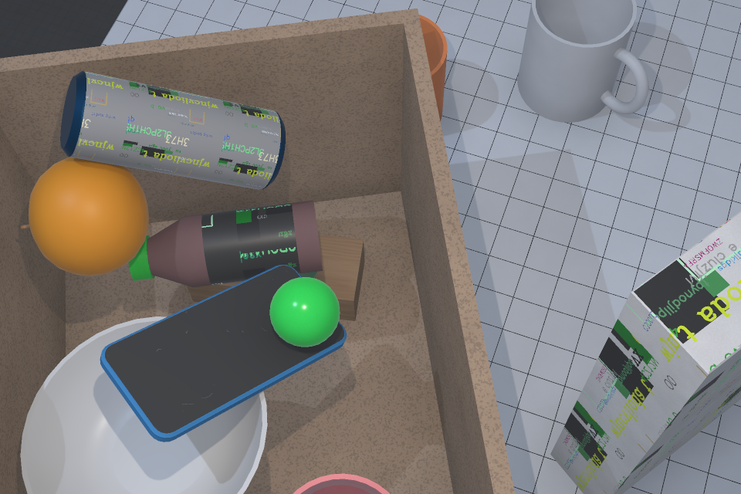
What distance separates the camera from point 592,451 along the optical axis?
68.7cm

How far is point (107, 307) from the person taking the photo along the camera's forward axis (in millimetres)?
824

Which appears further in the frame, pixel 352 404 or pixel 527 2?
pixel 527 2

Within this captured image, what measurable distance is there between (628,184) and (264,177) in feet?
1.138

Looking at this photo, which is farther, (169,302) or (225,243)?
(169,302)

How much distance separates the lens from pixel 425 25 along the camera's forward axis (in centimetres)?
84.6

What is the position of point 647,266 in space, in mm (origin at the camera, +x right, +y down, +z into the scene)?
(222, 16, 836)

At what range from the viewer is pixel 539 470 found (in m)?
0.763

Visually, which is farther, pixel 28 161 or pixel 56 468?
pixel 28 161

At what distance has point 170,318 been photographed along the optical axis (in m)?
0.631

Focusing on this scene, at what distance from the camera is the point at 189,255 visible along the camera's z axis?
68.8 cm

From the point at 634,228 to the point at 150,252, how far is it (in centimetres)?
39.5

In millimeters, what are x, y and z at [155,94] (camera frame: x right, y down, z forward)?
(-132, -94, 640)

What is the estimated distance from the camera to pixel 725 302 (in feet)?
1.661

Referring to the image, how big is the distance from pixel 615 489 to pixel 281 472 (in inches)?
9.40

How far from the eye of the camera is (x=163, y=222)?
0.858 metres

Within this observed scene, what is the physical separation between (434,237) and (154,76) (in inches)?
8.40
